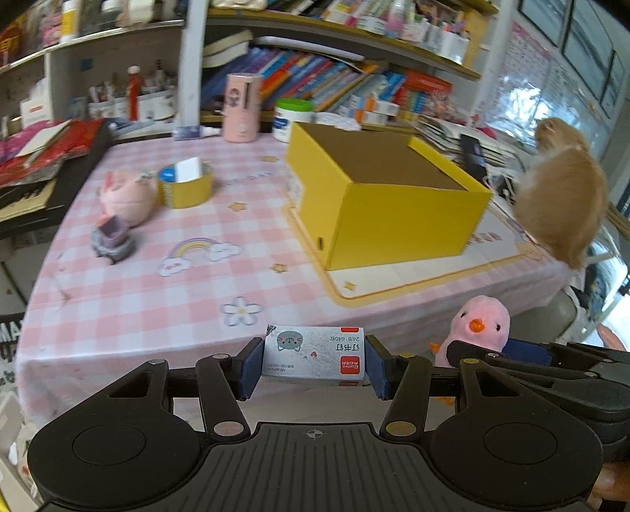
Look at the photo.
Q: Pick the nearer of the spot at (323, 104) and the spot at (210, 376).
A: The spot at (210, 376)
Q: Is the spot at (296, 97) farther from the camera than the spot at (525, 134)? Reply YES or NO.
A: NO
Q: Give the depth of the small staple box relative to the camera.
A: 13.5 cm
